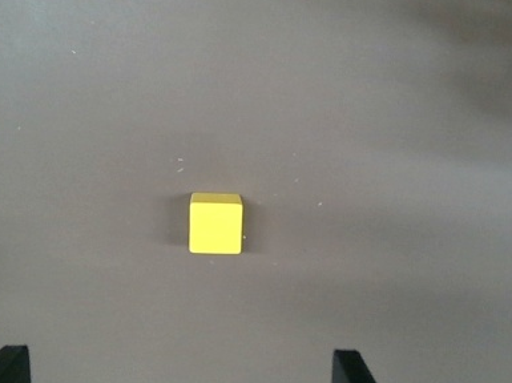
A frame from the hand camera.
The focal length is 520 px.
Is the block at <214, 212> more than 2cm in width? Yes
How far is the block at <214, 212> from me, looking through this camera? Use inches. 19.2in
